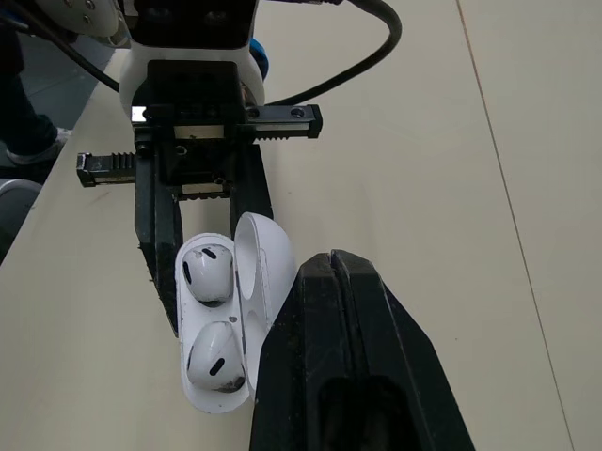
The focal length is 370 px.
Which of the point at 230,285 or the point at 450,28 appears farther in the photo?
the point at 450,28

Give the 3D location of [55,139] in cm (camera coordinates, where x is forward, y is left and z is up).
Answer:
(95.6, 65.5, 23.2)

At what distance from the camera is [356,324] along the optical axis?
66mm

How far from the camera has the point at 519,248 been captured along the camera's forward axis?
0.31m

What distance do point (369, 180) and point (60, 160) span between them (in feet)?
0.81

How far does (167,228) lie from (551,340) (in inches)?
11.43

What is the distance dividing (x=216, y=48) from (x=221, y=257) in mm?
78

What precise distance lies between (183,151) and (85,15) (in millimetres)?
128

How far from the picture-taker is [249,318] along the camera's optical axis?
0.320ft

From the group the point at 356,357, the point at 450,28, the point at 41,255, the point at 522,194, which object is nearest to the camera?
the point at 356,357

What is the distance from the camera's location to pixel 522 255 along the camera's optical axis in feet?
1.00

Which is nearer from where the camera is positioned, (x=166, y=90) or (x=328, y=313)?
(x=328, y=313)

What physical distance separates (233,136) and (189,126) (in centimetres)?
1.8

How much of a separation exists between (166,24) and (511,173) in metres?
0.34

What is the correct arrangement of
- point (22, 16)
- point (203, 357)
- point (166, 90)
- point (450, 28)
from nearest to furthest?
point (203, 357) < point (166, 90) < point (22, 16) < point (450, 28)

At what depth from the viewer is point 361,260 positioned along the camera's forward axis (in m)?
0.09

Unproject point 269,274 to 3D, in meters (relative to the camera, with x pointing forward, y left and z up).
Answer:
(0.094, 0.009, -0.012)

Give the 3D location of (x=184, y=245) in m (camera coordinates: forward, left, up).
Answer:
(0.112, 0.036, -0.006)

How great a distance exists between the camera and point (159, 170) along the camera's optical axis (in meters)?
0.14

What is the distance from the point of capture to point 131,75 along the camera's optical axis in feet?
0.47

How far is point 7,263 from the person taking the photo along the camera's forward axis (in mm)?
238

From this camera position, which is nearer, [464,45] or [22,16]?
[22,16]

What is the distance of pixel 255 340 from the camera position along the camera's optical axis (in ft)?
0.31
